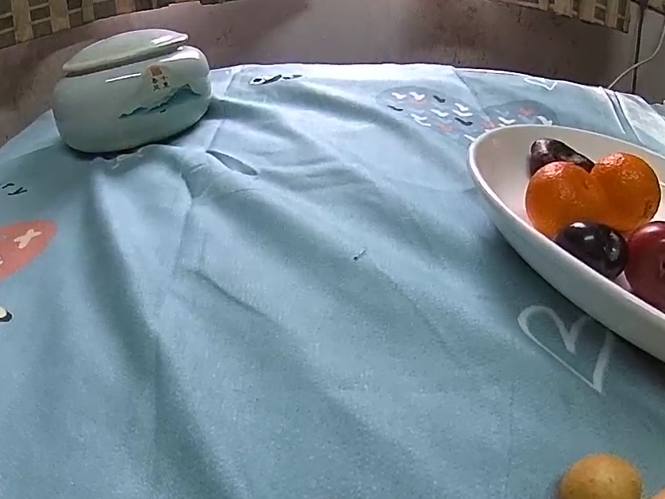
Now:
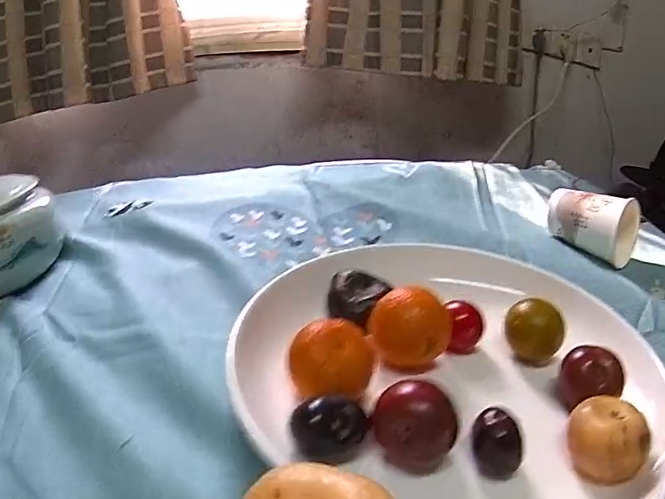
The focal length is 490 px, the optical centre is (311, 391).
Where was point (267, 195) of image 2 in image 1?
[422, 82]
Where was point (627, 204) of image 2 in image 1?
out of view
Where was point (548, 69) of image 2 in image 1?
[651, 21]
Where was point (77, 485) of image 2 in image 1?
[304, 296]
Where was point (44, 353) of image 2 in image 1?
[222, 180]
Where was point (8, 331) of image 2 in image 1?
[164, 167]
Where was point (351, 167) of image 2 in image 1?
[491, 74]
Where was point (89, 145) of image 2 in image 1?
hidden
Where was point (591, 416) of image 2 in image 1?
out of view
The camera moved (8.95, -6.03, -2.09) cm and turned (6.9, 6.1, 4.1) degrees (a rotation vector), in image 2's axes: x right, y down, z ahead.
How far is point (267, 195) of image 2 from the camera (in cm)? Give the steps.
Match in image 1: (422, 82)
Lens distortion: too large to triangulate
Depth ~ 47.3 cm
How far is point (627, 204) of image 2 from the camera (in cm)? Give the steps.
Match in image 1: out of view, so can't triangulate
Depth ~ 35.9 cm
